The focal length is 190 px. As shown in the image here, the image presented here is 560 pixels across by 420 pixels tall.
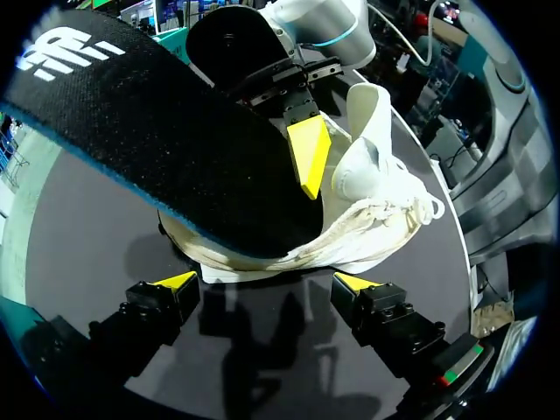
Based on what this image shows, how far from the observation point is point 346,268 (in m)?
0.173

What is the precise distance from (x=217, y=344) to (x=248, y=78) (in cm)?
24.0

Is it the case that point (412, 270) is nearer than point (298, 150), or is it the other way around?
point (298, 150)

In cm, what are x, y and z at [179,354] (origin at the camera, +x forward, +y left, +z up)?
(12.6, 9.6, -14.8)

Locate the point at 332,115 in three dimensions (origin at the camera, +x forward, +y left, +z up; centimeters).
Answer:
(32.4, -11.8, 18.9)

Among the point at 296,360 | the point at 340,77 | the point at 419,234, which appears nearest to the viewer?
the point at 296,360

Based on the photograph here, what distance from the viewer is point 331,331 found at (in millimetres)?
156

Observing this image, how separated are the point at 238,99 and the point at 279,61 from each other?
0.047 meters

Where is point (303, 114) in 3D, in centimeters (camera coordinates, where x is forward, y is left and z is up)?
(9.5, -1.7, 5.4)

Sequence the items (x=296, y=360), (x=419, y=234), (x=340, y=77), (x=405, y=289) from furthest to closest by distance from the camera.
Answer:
(x=340, y=77) > (x=419, y=234) > (x=405, y=289) > (x=296, y=360)

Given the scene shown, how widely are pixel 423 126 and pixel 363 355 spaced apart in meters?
2.308

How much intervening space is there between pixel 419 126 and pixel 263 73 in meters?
2.305

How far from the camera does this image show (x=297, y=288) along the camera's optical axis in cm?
17.5

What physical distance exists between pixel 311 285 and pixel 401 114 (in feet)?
8.380

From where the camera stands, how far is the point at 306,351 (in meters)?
0.145

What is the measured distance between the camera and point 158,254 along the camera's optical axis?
0.172m

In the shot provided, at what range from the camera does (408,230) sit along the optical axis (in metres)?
0.156

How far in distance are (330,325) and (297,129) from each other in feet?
0.600

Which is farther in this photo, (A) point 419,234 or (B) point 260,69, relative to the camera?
(A) point 419,234

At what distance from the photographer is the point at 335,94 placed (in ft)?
1.236

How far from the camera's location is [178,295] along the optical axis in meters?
0.077

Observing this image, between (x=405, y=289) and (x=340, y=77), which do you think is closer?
(x=405, y=289)

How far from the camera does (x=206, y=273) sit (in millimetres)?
155
